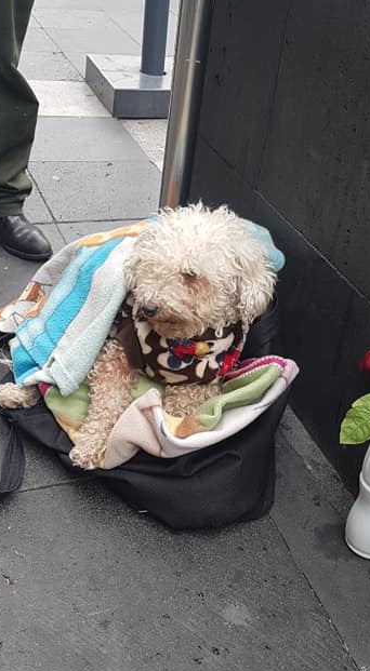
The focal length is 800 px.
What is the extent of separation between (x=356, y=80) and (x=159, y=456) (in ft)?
3.78

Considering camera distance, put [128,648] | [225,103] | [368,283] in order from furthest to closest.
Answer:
[225,103], [368,283], [128,648]

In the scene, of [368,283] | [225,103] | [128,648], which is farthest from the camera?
[225,103]

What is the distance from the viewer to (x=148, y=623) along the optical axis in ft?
6.40

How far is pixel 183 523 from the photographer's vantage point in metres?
2.17

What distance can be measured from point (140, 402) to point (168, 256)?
42cm

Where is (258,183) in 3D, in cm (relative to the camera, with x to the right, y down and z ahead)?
(25, -53, 279)

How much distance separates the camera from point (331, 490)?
2.43 m

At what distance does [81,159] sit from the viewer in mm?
4379

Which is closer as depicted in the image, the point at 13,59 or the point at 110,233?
the point at 110,233

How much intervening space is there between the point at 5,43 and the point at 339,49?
1.43 metres

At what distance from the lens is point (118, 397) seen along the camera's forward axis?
2.34 m

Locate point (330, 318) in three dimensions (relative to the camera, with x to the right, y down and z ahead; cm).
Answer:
(44, -5, 243)

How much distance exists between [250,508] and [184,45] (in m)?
1.75

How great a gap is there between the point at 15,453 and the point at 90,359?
0.35 metres

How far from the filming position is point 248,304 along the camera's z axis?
209cm

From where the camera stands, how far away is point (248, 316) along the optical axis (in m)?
2.14

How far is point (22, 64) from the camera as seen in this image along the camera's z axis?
5.68 m

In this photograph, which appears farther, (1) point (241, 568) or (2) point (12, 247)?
(2) point (12, 247)

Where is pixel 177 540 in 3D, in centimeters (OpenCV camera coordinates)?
(-2, 56, 218)

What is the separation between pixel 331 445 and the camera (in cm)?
251

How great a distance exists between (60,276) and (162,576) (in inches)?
42.2

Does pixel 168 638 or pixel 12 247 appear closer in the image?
pixel 168 638
